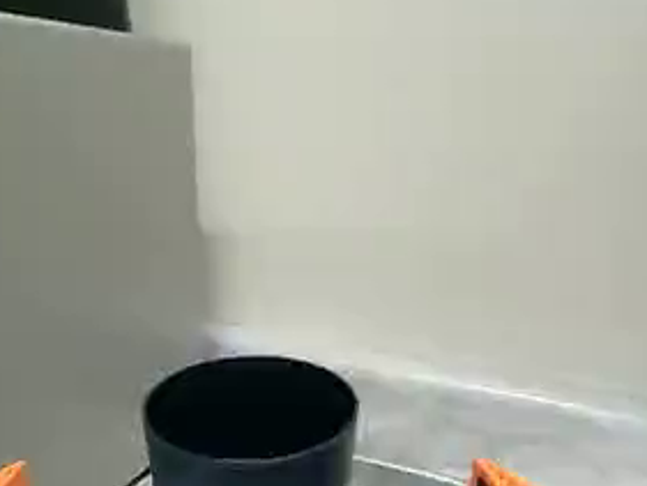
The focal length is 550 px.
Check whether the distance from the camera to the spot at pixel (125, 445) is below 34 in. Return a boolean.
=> true
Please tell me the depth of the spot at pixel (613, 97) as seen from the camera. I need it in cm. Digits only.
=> 38.0
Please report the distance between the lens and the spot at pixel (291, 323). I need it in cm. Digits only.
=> 46.2
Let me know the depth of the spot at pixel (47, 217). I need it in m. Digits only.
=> 0.280
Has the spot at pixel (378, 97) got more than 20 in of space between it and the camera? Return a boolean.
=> false
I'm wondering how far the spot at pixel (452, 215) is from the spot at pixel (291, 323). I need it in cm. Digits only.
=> 15.1
